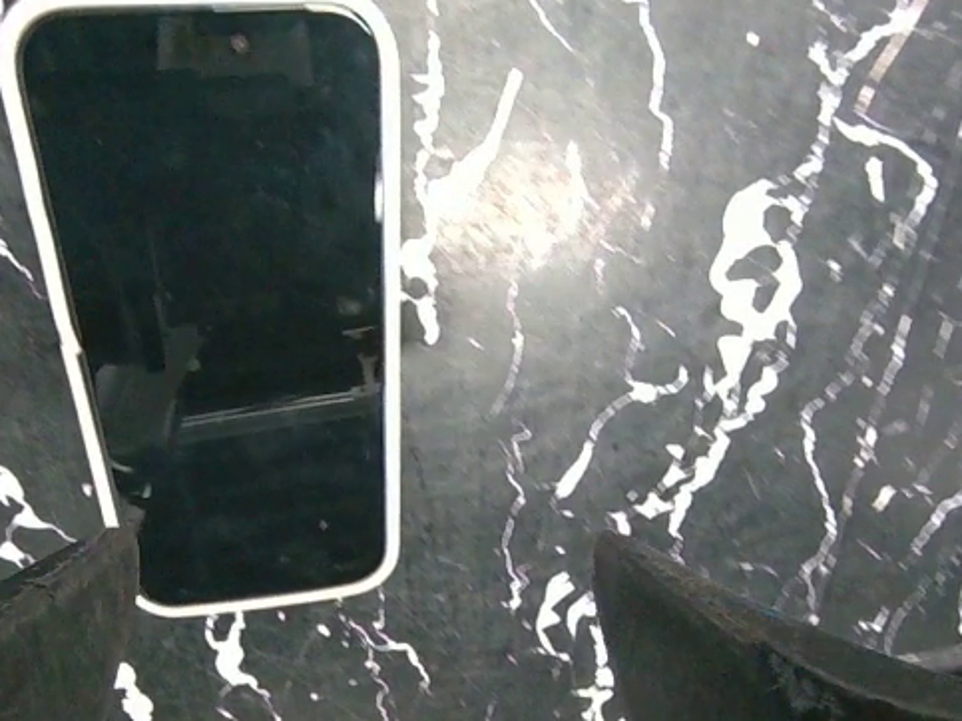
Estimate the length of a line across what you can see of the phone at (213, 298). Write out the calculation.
Physical span ~ 7.6 cm
Opposite edges: (50, 301), (399, 295)
Span in pixels = sqrt((399 - 50)**2 + (301 - 295)**2) = 349 px
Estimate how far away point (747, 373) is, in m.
0.223
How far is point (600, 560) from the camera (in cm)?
14.9
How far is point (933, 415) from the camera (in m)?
0.245
